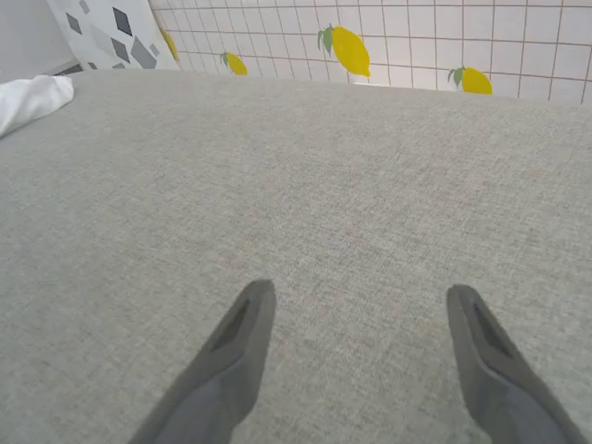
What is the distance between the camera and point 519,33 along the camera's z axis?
2.153 feet

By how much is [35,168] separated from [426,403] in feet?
0.89

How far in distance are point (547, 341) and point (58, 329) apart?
6.23 inches

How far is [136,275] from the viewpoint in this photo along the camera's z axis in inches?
6.81

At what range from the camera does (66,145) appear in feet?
1.01

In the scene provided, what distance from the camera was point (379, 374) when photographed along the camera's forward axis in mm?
115

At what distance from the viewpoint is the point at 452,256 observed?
0.14 metres

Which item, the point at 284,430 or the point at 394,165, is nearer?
the point at 284,430

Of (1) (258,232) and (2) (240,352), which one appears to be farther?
(1) (258,232)

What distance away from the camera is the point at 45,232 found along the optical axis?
0.21 metres

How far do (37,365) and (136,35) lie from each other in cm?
131.7

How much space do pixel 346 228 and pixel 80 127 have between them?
0.829 ft

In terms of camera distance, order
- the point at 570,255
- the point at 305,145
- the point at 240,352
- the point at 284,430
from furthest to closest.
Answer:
the point at 305,145
the point at 570,255
the point at 284,430
the point at 240,352

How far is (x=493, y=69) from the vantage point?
28.11 inches

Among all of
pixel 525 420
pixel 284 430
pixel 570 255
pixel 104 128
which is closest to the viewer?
pixel 525 420

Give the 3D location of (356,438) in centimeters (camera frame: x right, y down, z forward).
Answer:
(1.5, 5.3, 10.2)

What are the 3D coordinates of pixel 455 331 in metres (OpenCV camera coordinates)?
(0.035, 0.024, 0.092)

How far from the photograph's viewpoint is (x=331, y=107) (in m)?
0.27

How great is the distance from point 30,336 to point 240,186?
10.2cm

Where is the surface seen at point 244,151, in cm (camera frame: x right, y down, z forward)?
(-2.7, -3.7, 24.1)

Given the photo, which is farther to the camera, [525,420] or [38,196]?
[38,196]

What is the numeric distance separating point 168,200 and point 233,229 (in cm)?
4.7

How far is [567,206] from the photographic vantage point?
0.498 feet
